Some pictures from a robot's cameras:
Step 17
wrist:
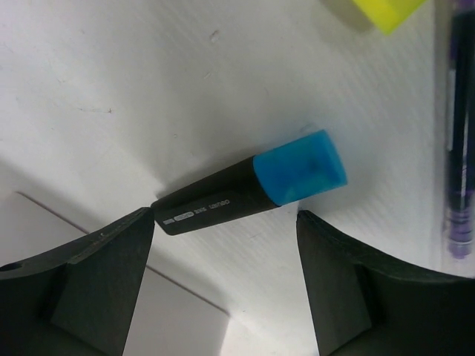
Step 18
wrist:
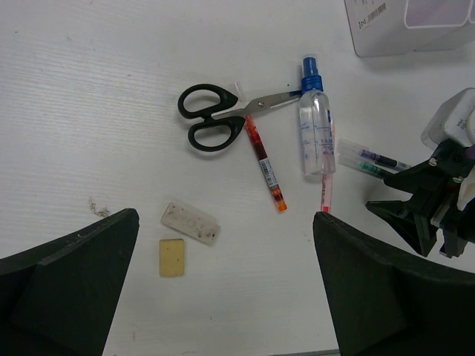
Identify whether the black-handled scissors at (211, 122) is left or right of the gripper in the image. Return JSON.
{"value": "left"}

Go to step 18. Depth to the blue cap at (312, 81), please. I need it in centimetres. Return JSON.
{"value_cm": 30.9}

